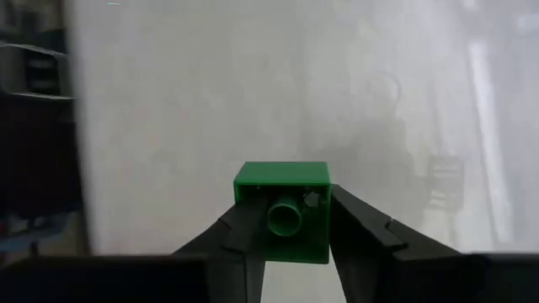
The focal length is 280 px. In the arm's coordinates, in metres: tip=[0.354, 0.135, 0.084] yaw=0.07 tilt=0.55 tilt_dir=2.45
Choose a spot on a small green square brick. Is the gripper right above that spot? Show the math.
Small green square brick: pixel (285, 209)
Going straight down, the gripper lands at: (296, 197)
Error right in the image ≈ 0.002 m
Error up in the image ≈ -0.001 m
Image right, in the arm's axes = (cos(yaw), sin(yaw)) = (cos(0.07), sin(0.07)) = (0.998, 0.070)
Image up, in the arm's axes = (-sin(yaw), cos(yaw)) = (-0.070, 0.998)
Move = error right × image right + error up × image up = 0.002 × (0.998, 0.070) + (-0.001) × (-0.070, 0.998) = (0.002, -0.001) m
Goal = tip + move = (0.354, 0.135) + (0.002, -0.001) = (0.356, 0.134) m
Length of the move = √(0.002² + (-0.001)²) = 0.002 m
Lined up (within 0.02 m)? 0.002 < 0.02, so yes
